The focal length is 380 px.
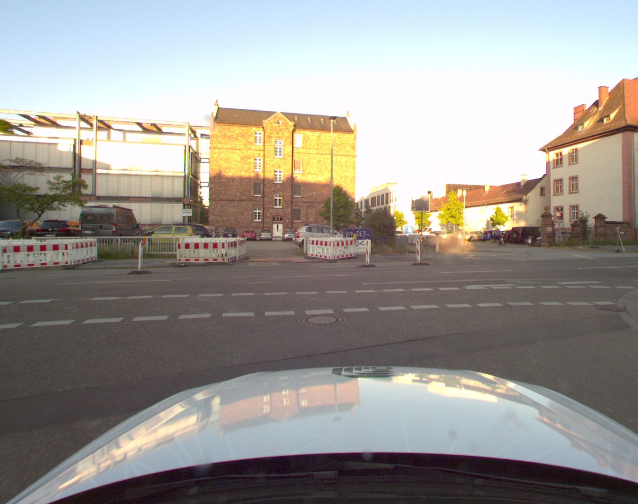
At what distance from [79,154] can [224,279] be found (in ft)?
177

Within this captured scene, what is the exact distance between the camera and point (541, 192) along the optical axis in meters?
48.0

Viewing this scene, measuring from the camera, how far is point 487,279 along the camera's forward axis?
10657 mm

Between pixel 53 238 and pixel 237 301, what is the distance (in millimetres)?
17566

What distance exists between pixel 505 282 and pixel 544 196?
46.8m

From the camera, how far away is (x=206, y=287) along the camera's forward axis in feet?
31.7

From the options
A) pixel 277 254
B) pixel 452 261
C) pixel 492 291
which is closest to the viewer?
pixel 492 291

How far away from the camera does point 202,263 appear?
1829 centimetres

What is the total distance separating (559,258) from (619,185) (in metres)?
24.4

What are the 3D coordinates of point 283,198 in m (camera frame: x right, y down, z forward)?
(-5.25, -8.16, 58.06)

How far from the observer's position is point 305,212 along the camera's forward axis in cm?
5922

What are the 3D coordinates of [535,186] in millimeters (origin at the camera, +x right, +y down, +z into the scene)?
(29388, -8716, 47807)

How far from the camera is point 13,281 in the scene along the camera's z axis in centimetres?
1304

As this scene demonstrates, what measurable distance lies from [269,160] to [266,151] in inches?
58.9

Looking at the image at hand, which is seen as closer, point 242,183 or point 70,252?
point 70,252

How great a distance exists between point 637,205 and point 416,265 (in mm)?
31915

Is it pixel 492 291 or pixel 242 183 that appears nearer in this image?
pixel 492 291

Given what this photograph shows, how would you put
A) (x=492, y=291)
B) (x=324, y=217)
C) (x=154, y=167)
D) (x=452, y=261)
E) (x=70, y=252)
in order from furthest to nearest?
1. (x=154, y=167)
2. (x=324, y=217)
3. (x=452, y=261)
4. (x=70, y=252)
5. (x=492, y=291)

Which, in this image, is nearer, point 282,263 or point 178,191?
point 282,263

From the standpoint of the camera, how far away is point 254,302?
7516 millimetres

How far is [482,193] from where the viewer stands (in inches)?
2416

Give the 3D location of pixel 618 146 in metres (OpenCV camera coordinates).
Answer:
(30.28, -10.50, 34.54)

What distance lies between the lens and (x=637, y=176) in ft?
110
